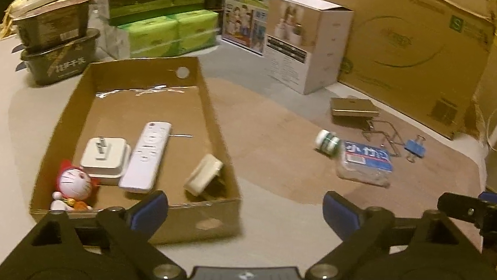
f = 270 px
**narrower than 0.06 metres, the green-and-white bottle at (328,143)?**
Yep

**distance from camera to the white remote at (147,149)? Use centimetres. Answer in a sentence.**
Seen from the camera, the white remote at (147,149) lies at a depth of 34.6 centimetres.

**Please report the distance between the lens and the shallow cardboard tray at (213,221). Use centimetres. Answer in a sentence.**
The shallow cardboard tray at (213,221) appears at a camera distance of 25.0 centimetres.

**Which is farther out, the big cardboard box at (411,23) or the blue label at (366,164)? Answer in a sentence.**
For the big cardboard box at (411,23) versus the blue label at (366,164), the deeper object is the big cardboard box.

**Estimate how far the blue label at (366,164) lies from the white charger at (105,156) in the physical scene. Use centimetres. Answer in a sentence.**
The Euclidean distance from the white charger at (105,156) to the blue label at (366,164) measures 34.8 centimetres.

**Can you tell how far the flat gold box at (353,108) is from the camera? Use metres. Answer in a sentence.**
The camera sees the flat gold box at (353,108) at a depth of 0.469 metres.

